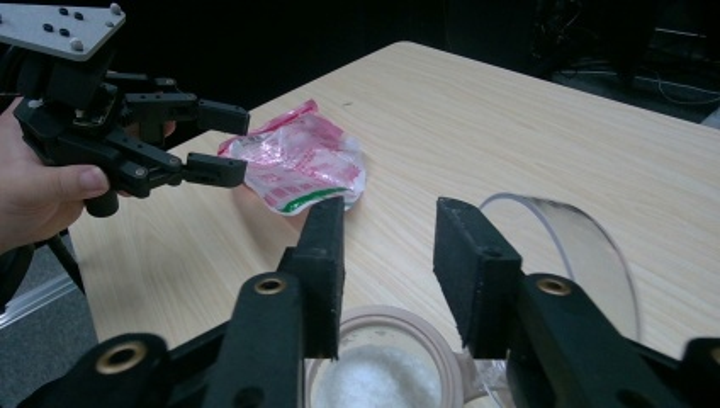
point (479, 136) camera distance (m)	0.437
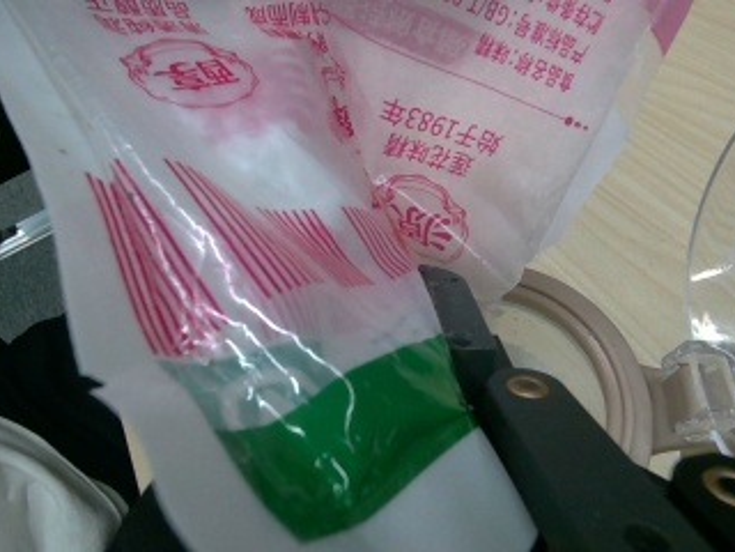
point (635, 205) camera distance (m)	0.246
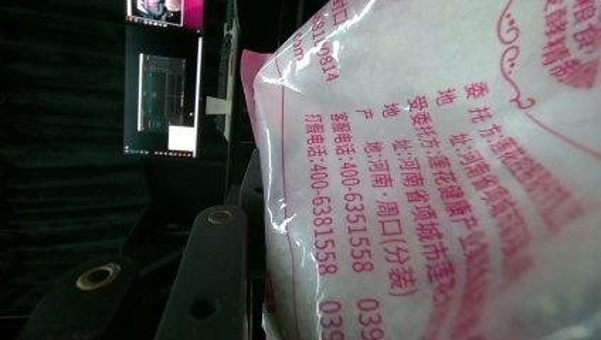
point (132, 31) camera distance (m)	1.874
